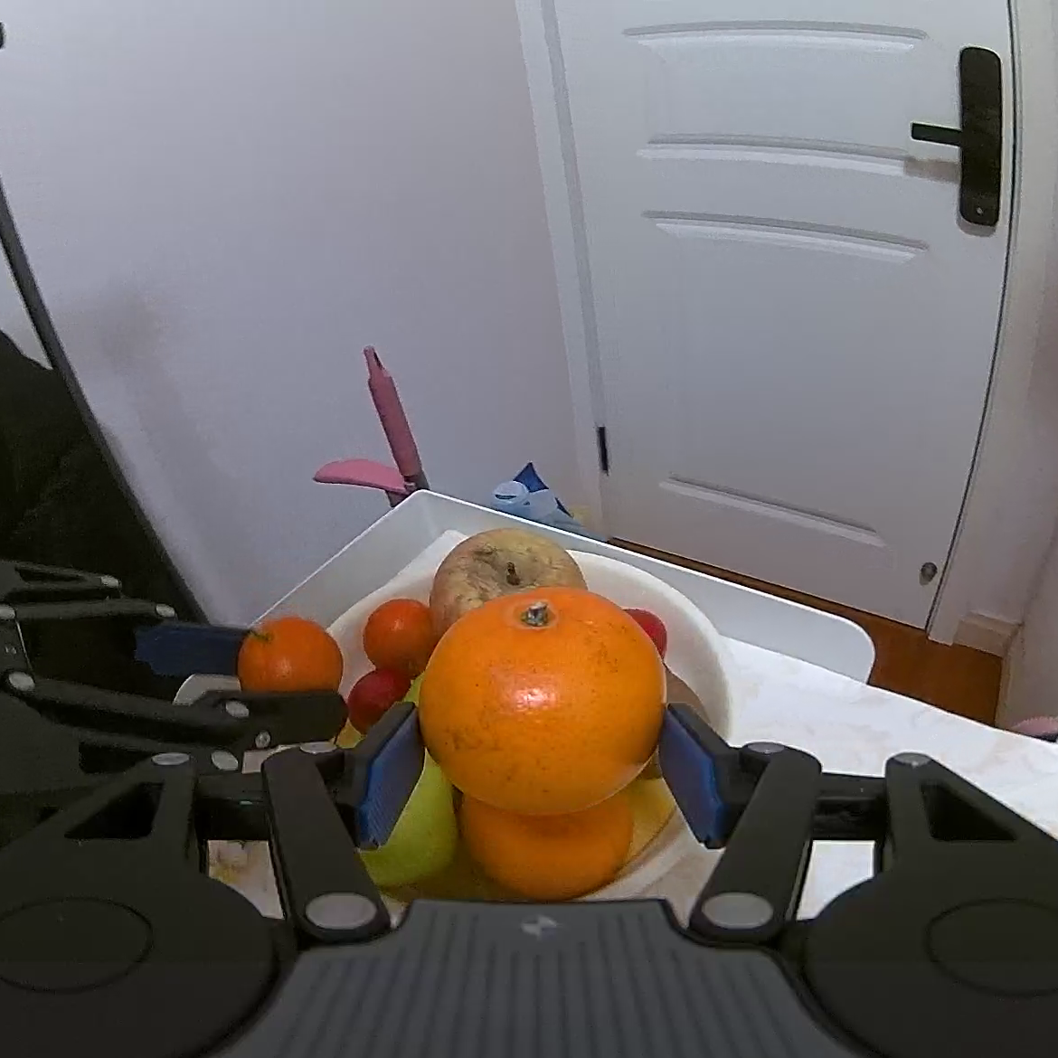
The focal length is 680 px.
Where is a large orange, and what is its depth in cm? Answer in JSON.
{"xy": [539, 708], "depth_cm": 11.9}
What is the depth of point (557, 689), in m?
0.120
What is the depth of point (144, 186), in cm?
56.9
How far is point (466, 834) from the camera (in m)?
0.218
